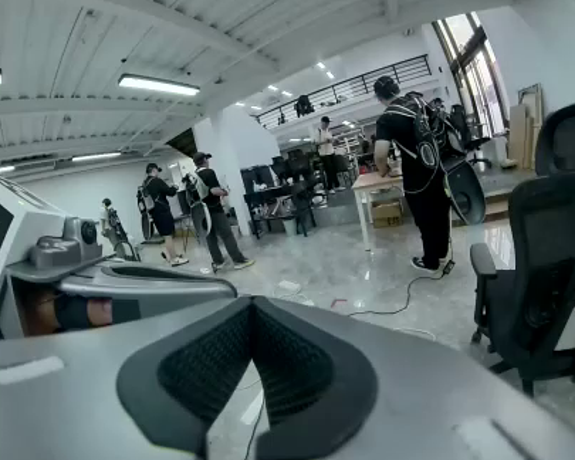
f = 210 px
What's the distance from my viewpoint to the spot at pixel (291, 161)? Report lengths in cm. about 400.2 centimeters
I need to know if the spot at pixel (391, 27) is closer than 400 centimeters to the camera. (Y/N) Y
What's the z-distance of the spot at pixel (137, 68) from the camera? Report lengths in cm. about 183.8 centimeters
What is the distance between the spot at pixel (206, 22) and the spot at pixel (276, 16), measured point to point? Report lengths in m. about 0.836 meters
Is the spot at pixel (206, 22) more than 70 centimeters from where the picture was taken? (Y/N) Y
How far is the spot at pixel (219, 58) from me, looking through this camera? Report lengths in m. about 2.314 meters
